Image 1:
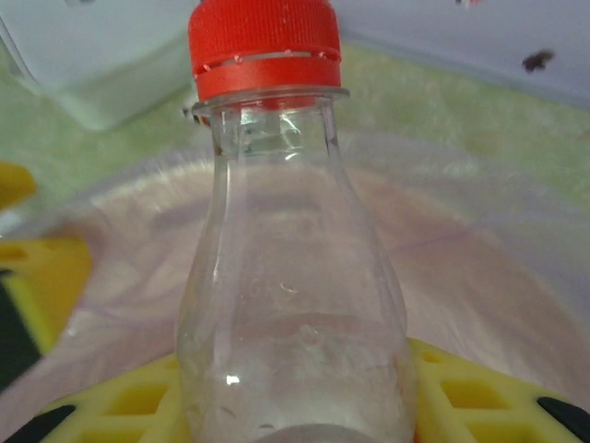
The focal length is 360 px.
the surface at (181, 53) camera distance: 45.9 centimeters
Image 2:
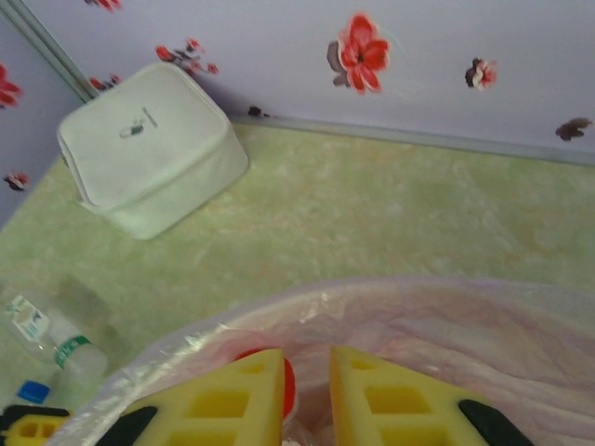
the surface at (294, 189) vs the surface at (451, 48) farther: the surface at (294, 189)
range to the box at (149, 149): 51.4 centimeters
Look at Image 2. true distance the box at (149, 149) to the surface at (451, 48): 42.1 centimeters
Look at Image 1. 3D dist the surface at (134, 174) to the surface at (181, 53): 38.1 centimeters
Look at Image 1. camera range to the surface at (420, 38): 52.5 centimeters
